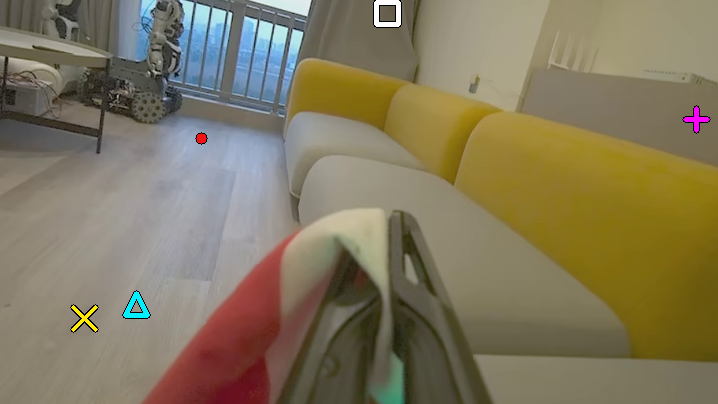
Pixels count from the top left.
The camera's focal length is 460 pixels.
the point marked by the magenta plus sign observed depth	4 feet
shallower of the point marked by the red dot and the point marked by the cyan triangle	the point marked by the cyan triangle
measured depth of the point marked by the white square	11 feet
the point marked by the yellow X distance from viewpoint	4 feet
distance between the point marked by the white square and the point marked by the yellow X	10 feet
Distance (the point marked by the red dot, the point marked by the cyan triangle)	6 feet
